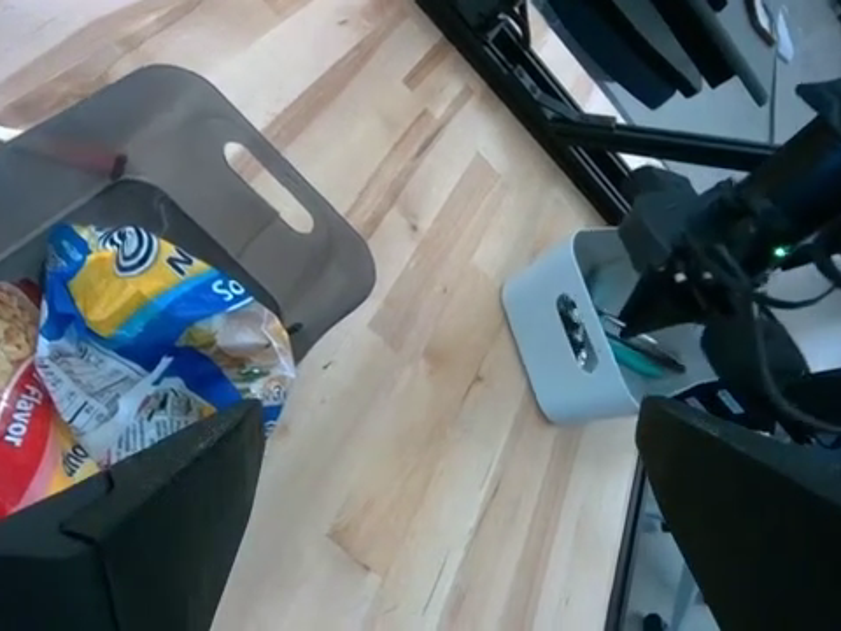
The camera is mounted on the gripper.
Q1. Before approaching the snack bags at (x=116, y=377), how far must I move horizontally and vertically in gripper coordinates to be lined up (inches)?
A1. Left 4.0 inches, down 0.9 inches.

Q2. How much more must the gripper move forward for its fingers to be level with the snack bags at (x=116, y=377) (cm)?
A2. 6.7 centimeters.

